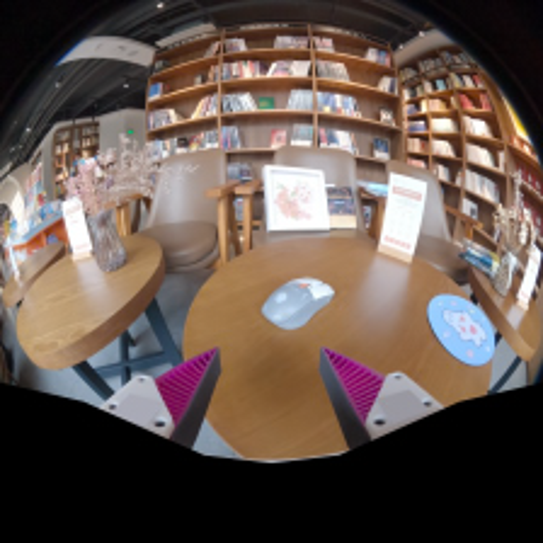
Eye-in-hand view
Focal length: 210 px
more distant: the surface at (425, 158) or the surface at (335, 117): the surface at (425, 158)
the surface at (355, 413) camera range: 7.3 centimeters
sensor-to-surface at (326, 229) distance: 91.8 centimeters
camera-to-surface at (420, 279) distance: 40.4 centimeters
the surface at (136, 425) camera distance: 5.3 centimeters
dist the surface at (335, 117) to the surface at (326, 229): 137.1 centimeters
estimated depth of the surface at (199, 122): 164.0 centimeters
